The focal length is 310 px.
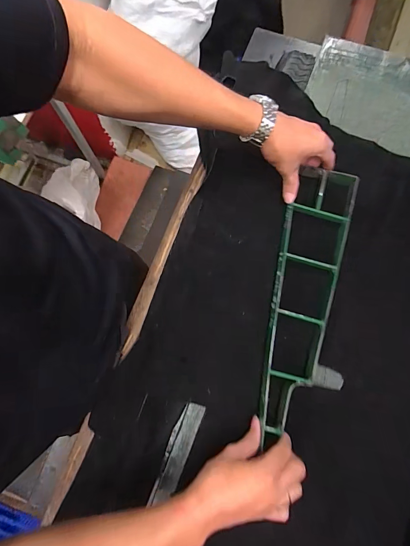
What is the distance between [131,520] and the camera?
333 mm

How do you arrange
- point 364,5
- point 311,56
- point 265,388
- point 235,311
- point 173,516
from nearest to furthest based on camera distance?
point 173,516 < point 265,388 < point 235,311 < point 311,56 < point 364,5

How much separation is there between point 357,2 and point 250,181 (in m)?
1.92

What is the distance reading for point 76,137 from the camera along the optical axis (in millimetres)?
1368

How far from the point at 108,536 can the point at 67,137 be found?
1.89 meters

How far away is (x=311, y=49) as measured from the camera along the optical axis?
0.60m

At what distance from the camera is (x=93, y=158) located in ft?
4.83

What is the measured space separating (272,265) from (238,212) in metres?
0.11

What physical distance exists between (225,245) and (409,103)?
0.43 meters

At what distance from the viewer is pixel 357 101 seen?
1.857 feet

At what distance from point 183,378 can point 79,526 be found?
0.20 metres

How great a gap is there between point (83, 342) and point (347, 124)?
0.56 metres

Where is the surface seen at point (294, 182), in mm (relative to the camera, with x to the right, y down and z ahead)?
(136, -137, 468)

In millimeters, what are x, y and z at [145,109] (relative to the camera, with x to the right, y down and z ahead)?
(-66, -182, 342)

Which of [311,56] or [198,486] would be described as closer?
[198,486]

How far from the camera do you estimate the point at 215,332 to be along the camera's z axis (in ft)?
1.60

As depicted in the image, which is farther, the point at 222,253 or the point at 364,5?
the point at 364,5

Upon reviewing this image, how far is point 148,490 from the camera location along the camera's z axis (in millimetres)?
431

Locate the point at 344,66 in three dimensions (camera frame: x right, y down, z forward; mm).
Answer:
(263, -390, 581)

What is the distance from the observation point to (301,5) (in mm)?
1910

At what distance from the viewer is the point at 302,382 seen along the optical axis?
1.413 feet

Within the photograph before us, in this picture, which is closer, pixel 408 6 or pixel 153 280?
pixel 153 280

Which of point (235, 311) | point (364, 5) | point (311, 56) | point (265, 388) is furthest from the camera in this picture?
point (364, 5)
